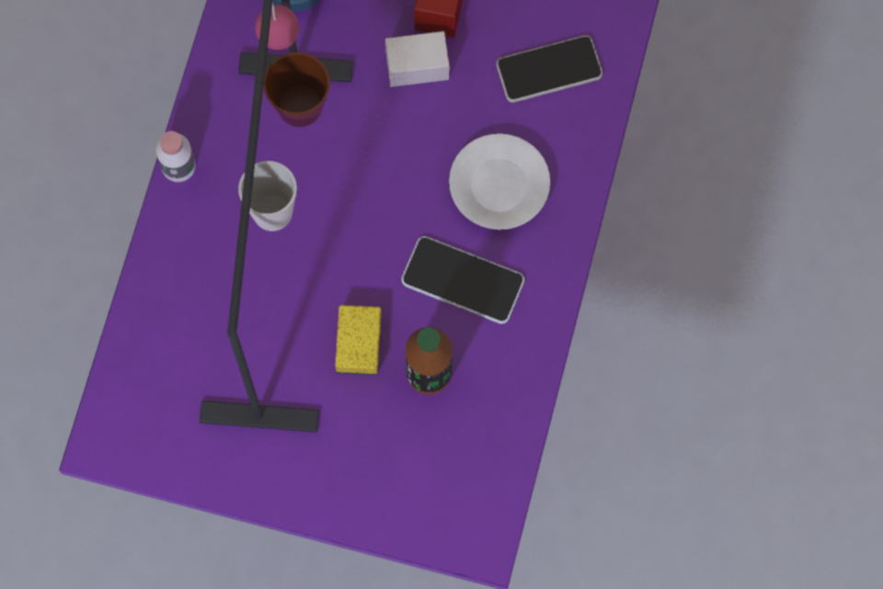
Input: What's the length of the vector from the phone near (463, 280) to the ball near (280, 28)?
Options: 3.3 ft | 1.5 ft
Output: 1.5 ft
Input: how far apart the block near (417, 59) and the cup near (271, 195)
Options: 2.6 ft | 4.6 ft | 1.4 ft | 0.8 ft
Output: 1.4 ft
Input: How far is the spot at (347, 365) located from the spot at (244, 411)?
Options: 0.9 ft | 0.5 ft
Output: 0.5 ft
